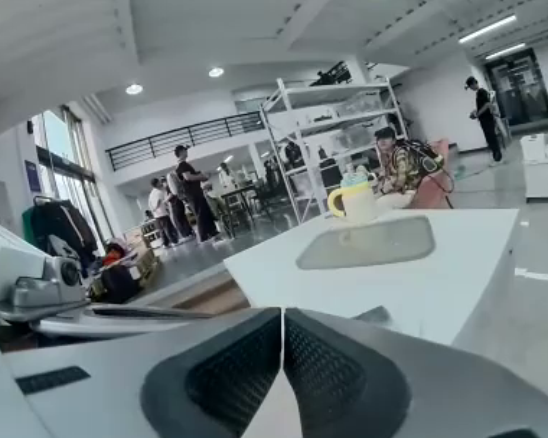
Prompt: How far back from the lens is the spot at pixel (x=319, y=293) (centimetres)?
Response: 44.6

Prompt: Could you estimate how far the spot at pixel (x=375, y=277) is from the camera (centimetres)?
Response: 41.8

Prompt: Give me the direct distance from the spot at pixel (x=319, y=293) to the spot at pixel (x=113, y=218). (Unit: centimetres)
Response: 707.4

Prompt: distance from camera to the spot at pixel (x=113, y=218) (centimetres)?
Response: 563.4

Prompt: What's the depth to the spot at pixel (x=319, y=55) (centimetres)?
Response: 283.3

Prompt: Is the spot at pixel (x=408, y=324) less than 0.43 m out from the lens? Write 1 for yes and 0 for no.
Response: 1

